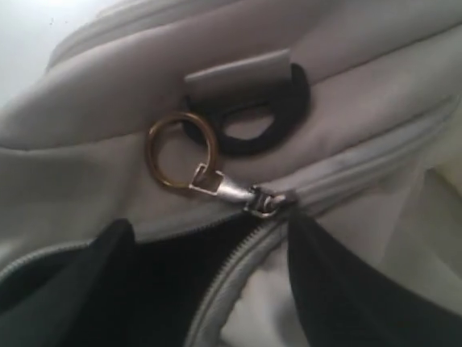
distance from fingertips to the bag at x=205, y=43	7.5 cm.
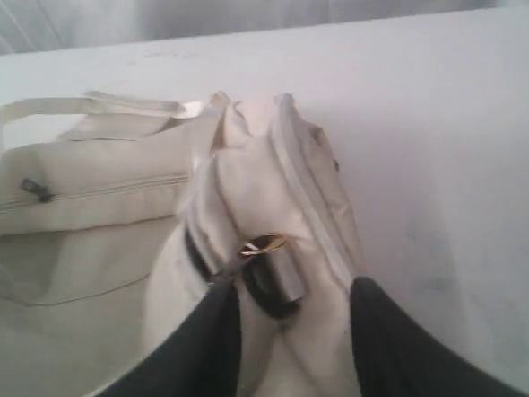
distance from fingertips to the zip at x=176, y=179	30.9 cm.
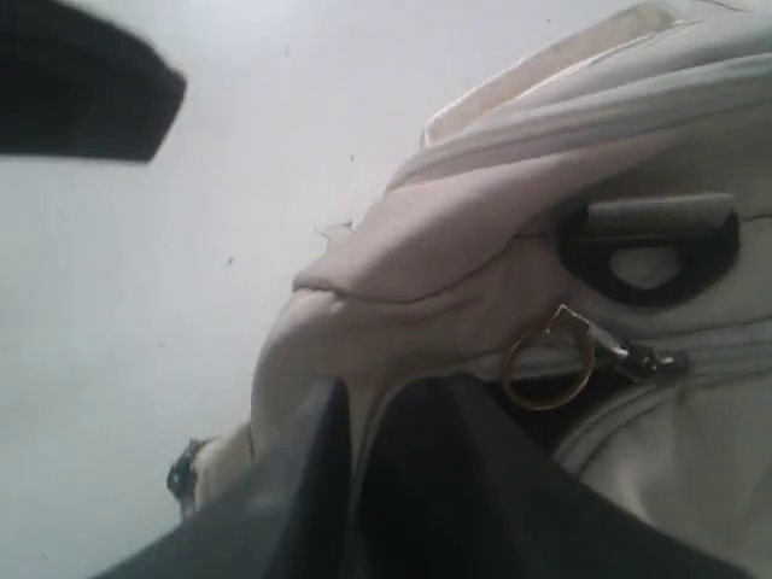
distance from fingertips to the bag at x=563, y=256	9.0 cm.
